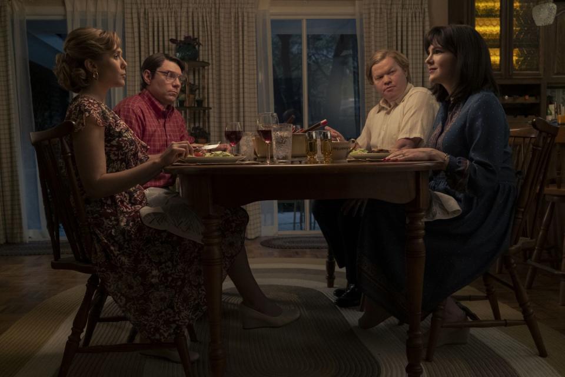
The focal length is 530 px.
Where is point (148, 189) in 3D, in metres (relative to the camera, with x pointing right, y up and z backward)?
(-0.49, -0.01, -1.93)

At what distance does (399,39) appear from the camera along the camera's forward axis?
476 cm

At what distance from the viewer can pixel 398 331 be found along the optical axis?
217cm

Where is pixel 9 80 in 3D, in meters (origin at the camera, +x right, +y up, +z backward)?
(-2.39, 0.95, -4.62)

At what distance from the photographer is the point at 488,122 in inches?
70.1

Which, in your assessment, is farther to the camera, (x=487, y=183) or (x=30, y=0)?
(x=30, y=0)

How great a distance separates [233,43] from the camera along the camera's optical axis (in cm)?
470

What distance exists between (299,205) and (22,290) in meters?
2.93

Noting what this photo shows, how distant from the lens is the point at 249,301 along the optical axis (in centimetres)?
221

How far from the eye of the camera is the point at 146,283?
165cm

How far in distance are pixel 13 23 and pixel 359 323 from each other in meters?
4.13

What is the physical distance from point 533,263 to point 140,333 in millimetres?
1951

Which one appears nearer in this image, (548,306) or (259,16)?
(548,306)

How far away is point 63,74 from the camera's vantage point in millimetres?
1761

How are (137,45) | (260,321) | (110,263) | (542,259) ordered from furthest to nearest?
(137,45)
(542,259)
(260,321)
(110,263)

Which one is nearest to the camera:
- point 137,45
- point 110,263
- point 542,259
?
point 110,263

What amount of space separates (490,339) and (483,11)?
3464 millimetres

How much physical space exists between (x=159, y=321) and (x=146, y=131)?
1.25 meters

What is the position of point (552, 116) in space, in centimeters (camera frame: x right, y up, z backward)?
(241, 64, -470)

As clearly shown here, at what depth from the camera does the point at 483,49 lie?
195 centimetres

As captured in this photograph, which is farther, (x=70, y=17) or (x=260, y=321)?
(x=70, y=17)

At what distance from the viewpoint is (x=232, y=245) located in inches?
75.4

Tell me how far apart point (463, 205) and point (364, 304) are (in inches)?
29.6
